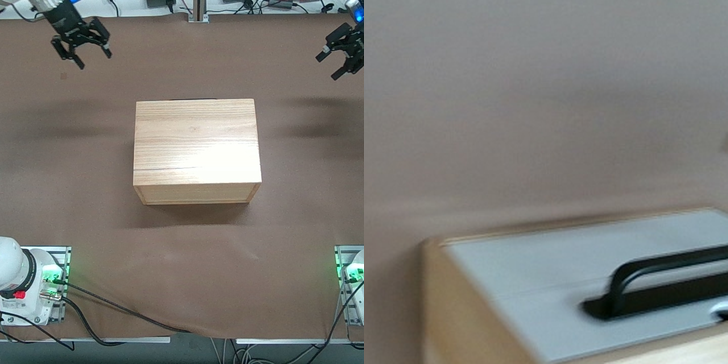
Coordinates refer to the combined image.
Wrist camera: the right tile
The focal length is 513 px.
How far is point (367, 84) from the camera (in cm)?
38.2
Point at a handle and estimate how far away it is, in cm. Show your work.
Pixel: (693, 281)
Edge pixels: (680, 252), (690, 302)
Apparent size = √((690 - 680)² + (302 - 252)²) = 51 px
True size ≈ 3.8 cm
Distance from the camera = focal length × true size / apparent size = 513 × 3.8 / 51 = 38.2 cm
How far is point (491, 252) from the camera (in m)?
0.434
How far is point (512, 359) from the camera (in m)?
0.317
